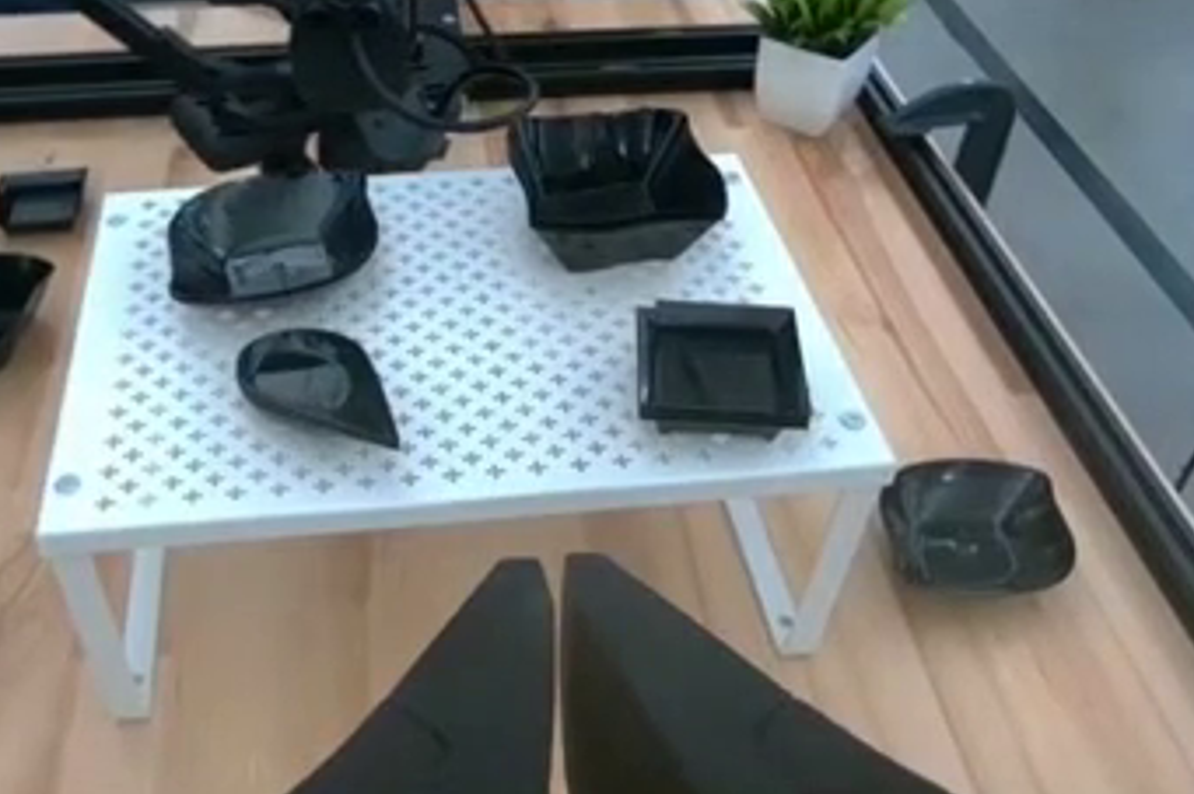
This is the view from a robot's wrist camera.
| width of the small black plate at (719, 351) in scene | 6 cm |
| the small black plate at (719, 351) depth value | 44 cm |
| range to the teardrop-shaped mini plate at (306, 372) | 43 cm |
